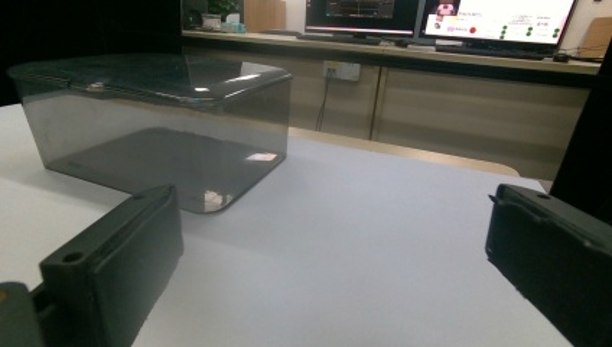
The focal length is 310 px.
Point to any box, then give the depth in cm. x=155, y=126, 24.7 cm
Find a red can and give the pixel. No red can in this image.
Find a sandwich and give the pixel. Not in the image.
